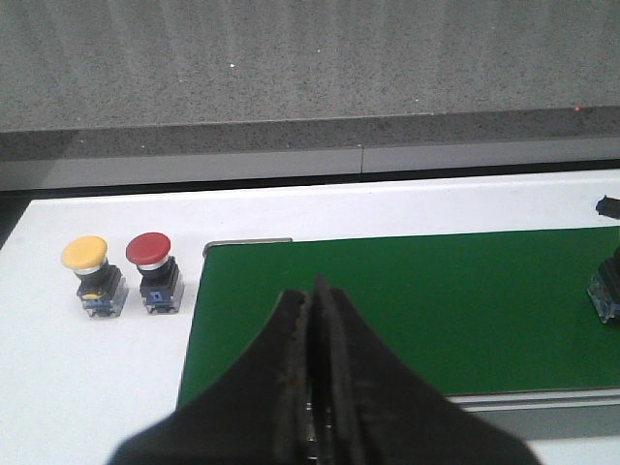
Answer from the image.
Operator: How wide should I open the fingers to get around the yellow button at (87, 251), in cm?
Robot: 3.6 cm
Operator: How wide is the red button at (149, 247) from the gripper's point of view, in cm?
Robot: 3.8 cm
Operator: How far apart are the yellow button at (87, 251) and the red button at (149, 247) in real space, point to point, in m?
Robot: 0.053 m
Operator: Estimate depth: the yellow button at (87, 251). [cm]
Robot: 41.6 cm
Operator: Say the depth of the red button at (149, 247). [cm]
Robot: 41.8 cm
